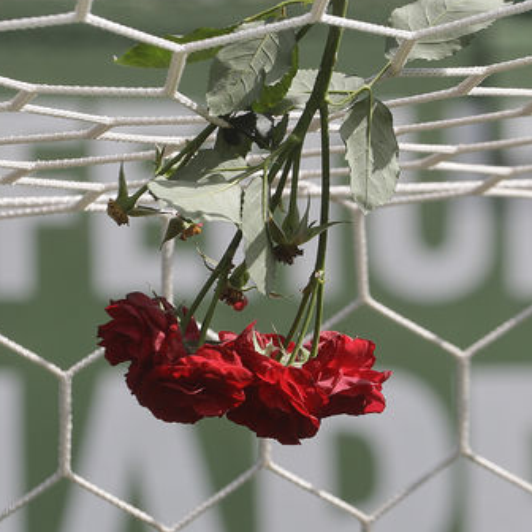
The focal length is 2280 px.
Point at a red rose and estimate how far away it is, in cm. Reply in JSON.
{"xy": [190, 385], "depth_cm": 114.6}
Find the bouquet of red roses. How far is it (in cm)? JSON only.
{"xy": [271, 205], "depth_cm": 122.9}
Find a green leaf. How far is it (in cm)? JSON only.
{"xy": [444, 15], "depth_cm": 125.6}
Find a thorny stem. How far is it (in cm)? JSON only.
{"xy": [323, 121], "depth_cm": 123.2}
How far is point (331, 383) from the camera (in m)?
1.183
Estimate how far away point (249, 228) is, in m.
1.213
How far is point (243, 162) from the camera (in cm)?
125.1
